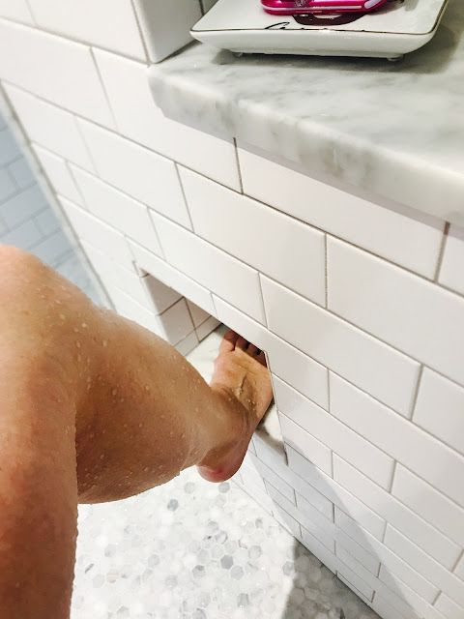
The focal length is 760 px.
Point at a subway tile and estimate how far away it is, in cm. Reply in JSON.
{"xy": [346, 214], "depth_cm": 49.0}
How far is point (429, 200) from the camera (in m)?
0.44
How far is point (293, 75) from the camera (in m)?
0.50
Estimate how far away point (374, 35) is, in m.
0.46
